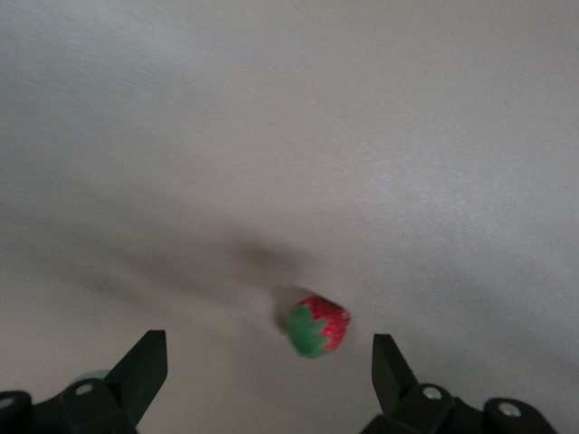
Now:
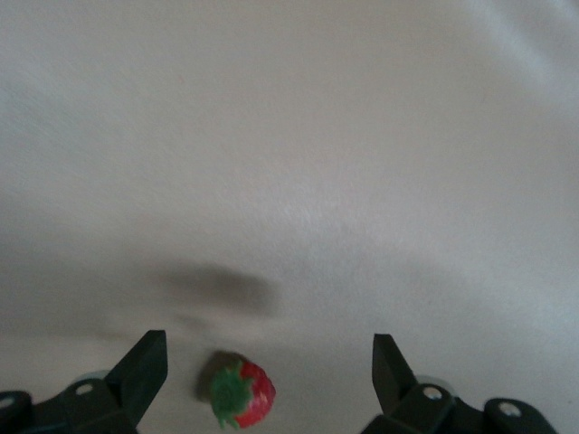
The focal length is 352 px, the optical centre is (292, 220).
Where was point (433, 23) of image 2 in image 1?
out of view
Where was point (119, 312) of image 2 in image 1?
[242, 120]
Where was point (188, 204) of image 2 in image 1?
[317, 22]
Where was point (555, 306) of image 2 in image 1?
out of view
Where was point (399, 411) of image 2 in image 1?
on the gripper
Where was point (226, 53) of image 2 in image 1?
out of view
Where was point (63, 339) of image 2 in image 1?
[194, 135]
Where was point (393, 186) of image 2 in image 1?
[548, 33]
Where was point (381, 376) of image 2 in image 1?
on the gripper
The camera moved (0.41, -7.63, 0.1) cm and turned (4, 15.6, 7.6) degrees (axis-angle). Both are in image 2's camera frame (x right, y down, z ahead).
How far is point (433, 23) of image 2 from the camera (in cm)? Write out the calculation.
In image 1: out of view, so can't triangulate
Depth ≈ 21.4 cm
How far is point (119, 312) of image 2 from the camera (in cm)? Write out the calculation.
In image 1: (242, 120)
Lens distortion: small
With the camera's turn undone = (242, 120) rotated by (-4, -15.6, -7.6) degrees = (127, 153)
Parallax in y = 153 − 312 = -159 px
Pixels from centre = 153 − 220 = -67 px
Depth = (focal length × move down − pixels from centre × move ahead) / parallax = (352 × (-7.63) − (-67) × 0.1) / (-159) = (-2685.76 − (-6.7)) / (-159) = -2679.06 / (-159) = 16.8 cm
